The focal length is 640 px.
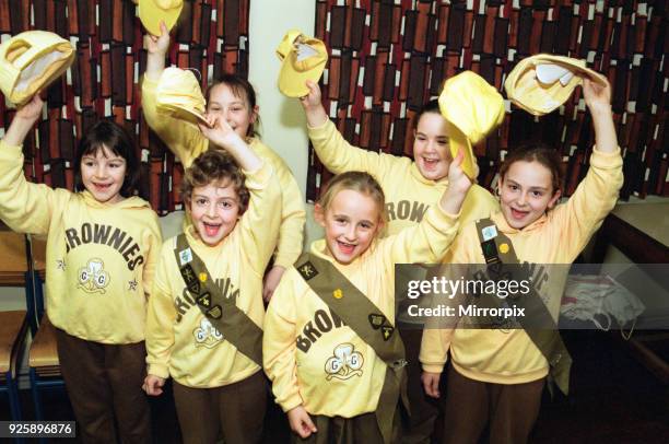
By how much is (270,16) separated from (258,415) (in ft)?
4.73

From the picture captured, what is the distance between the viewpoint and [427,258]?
1664 mm

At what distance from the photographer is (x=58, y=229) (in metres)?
1.97

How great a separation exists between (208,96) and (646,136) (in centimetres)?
194

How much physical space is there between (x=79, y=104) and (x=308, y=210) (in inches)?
38.7

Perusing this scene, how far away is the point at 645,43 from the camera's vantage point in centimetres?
269

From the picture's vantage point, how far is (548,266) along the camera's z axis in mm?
1888

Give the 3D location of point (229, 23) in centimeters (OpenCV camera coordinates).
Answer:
(-38, -72, 235)

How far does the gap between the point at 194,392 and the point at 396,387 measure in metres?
0.59

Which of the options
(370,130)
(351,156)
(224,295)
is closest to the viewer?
(224,295)

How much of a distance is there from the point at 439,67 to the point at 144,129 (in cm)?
116

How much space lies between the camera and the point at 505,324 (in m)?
1.91

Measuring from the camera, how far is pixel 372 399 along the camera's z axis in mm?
1751

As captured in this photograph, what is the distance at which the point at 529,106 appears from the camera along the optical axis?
1.83m

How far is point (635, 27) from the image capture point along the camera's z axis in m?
2.65

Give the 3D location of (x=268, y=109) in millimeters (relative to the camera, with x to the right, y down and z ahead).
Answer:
(-263, -446, 2564)

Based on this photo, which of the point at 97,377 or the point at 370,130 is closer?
the point at 97,377

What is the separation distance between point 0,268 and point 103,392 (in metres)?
0.67

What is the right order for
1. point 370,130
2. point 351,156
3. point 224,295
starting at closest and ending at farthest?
point 224,295 → point 351,156 → point 370,130

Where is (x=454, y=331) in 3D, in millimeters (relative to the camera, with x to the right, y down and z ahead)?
(368, 338, 1980)

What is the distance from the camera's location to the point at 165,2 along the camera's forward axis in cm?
202

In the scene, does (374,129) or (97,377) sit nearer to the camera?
(97,377)

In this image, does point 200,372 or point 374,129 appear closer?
point 200,372
